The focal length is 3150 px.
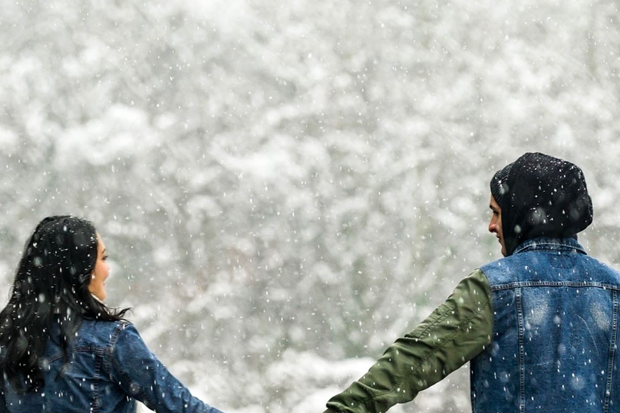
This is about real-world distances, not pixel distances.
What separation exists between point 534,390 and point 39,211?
182 ft

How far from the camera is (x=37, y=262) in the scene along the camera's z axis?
33.1 ft

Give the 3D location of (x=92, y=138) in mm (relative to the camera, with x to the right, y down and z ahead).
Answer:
(-4326, -1350, 62699)

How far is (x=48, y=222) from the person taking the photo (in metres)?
10.2

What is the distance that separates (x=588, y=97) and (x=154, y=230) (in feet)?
36.7

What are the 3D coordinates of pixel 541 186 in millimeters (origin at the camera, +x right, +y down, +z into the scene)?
(732, -63, 9974)

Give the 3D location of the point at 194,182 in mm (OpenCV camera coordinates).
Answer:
(-2356, -483, 64276)

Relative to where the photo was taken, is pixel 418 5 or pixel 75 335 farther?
pixel 418 5

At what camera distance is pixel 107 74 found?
6495 centimetres

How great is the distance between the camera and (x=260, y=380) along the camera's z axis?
65510 mm

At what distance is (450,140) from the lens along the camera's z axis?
6159 cm

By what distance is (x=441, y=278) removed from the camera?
63.5 m

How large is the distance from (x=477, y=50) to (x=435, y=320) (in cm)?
5295

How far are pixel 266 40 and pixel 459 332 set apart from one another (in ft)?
179

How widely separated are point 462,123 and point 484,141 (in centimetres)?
69

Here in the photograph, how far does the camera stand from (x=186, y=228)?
65892 mm

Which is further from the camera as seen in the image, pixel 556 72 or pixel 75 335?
pixel 556 72

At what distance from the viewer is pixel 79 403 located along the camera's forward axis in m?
9.98

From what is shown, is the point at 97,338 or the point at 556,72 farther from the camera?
the point at 556,72

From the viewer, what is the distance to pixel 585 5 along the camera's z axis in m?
61.8

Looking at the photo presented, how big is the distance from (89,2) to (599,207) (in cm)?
1282
